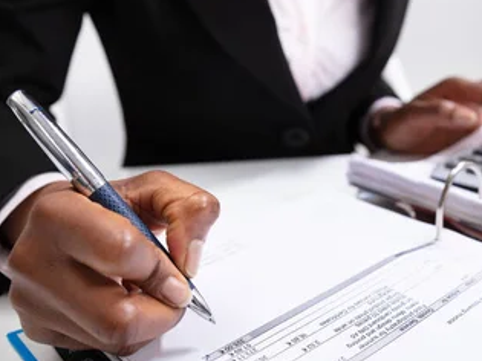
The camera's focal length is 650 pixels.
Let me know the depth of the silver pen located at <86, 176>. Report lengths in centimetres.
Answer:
28 cm
